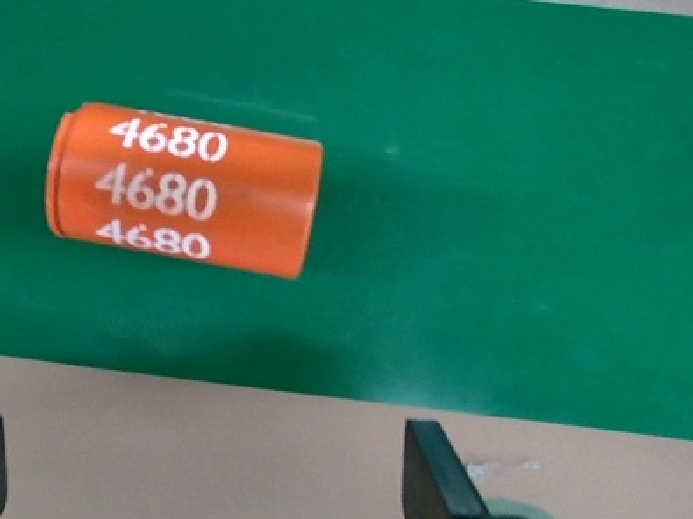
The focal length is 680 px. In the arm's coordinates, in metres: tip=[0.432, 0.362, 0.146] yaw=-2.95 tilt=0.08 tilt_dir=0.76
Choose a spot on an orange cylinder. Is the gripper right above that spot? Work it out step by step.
Orange cylinder: at (186, 188)
Going straight down, the gripper lands at: (237, 320)
Offset right in the picture ≈ -0.009 m
Offset up in the picture ≈ 0.056 m
Picture right, in the arm's axes = (cos(yaw), sin(yaw)) = (cos(-2.95), sin(-2.95)) = (-0.982, -0.190)
Picture up, in the arm's axes = (-sin(yaw), cos(yaw)) = (0.190, -0.982)
Move = offset right × picture right + offset up × picture up = -0.009 × (-0.982, -0.190) + 0.056 × (0.190, -0.982) = (0.019, -0.053) m
Target = tip + move = (0.432, 0.362) + (0.019, -0.053) = (0.451, 0.309) m
Length of the move = √(0.019² + (-0.053)²) = 0.056 m
Lined up (within 0.02 m)? 0.056 ≥ 0.02, so no
